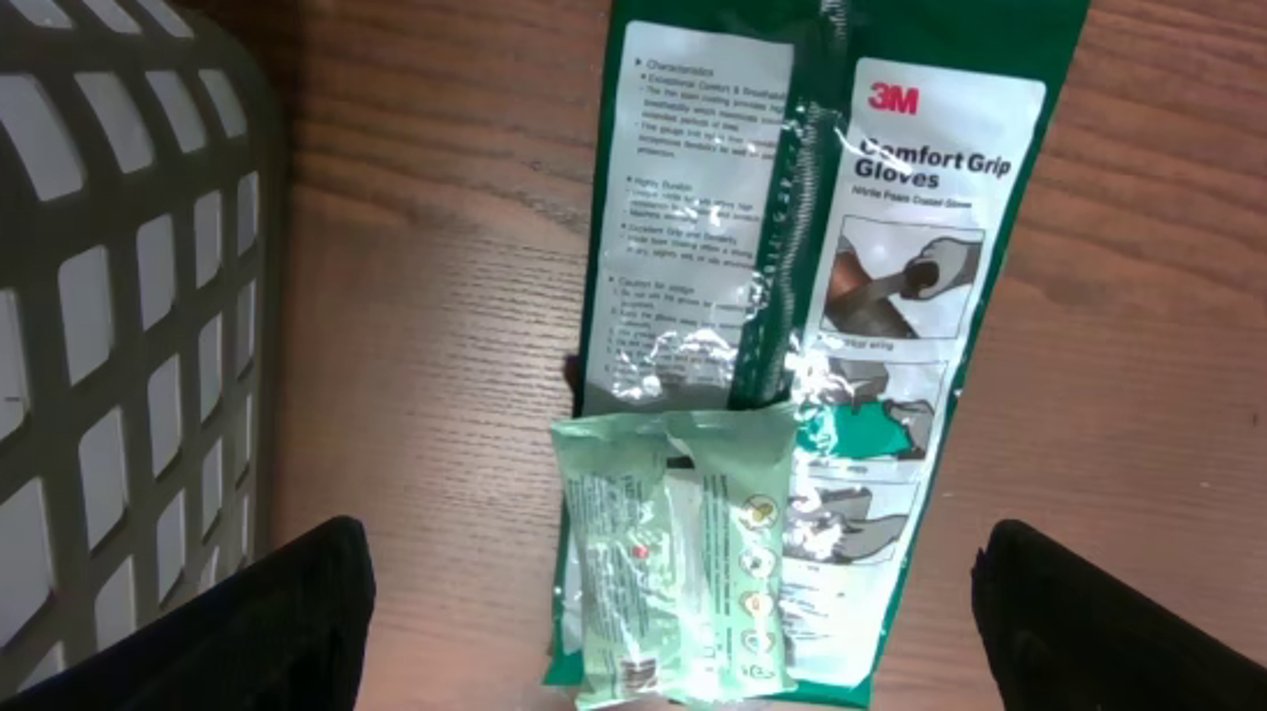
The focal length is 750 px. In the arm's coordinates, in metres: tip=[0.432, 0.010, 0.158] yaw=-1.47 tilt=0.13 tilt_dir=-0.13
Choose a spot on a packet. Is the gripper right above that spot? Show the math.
Packet: pixel (675, 476)
Where the gripper would land: (651, 243)
Error right in the image ≈ 0.009 m
Error up in the image ≈ -0.074 m
Image right, in the arm's axes = (cos(yaw), sin(yaw)) = (cos(-1.47), sin(-1.47)) = (0.101, -0.995)
Image up, in the arm's axes = (-sin(yaw), cos(yaw)) = (0.995, 0.101)
Move = error right × image right + error up × image up = 0.009 × (0.101, -0.995) + (-0.074) × (0.995, 0.101) = (-0.073, -0.016) m
New position = tip + move = (0.432, 0.010) + (-0.073, -0.016) = (0.359, -0.006) m
Distance to move = √((-0.073)² + (-0.016)²) = 0.075 m
Lined up (within 0.02 m)? 0.075 ≥ 0.02, so no
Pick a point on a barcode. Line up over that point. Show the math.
Barcode: pixel (640, 672)
Where the gripper would land: (651, 243)
Error right in the image ≈ -0.003 m
Error up in the image ≈ -0.159 m
Image right, in the arm's axes = (cos(yaw), sin(yaw)) = (cos(-1.47), sin(-1.47)) = (0.101, -0.995)
Image up, in the arm's axes = (-sin(yaw), cos(yaw)) = (0.995, 0.101)
Move = error right × image right + error up × image up = -0.003 × (0.101, -0.995) + (-0.159) × (0.995, 0.101) = (-0.159, -0.013) m
New position = tip + move = (0.432, 0.010) + (-0.159, -0.013) = (0.273, -0.003) m
Distance to move = √((-0.159)² + (-0.013)²) = 0.160 m
Lined up before the move (within 0.02 m)? 0.160 ≥ 0.02, so no
